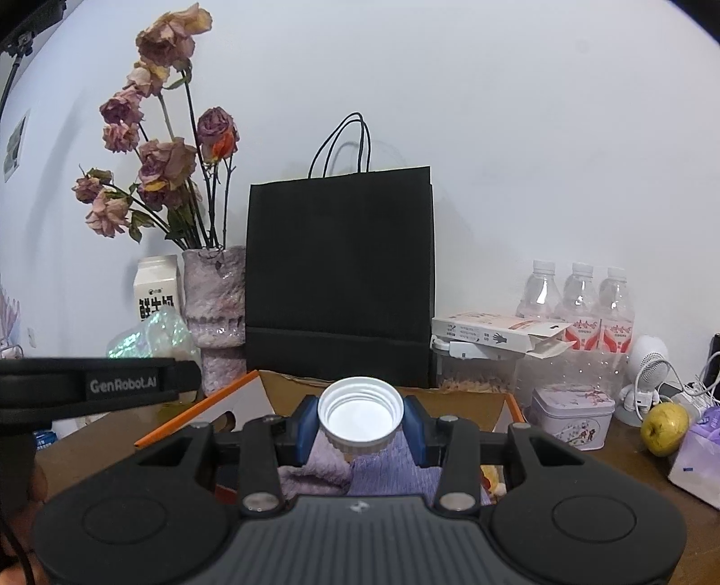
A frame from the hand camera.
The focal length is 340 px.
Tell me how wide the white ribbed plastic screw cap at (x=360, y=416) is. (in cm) 3.6 cm
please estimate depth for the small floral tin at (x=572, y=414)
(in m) 0.324 m
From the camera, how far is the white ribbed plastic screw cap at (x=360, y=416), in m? 0.137 m
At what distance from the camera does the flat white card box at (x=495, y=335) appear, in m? 0.341 m
